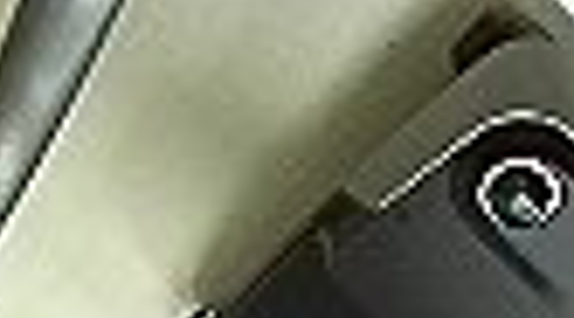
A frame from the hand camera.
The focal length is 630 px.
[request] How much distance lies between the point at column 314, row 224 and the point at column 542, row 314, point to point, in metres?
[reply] 0.24 metres or so.
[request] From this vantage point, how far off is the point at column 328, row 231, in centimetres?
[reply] Somewhere near 59 centimetres.
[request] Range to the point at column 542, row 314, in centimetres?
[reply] I'd estimate 47 centimetres.
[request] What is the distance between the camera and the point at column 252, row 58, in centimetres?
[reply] The depth is 79 centimetres.
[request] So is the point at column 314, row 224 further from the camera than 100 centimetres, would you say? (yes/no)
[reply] No.
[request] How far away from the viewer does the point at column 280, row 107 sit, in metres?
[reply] Its depth is about 0.80 metres.
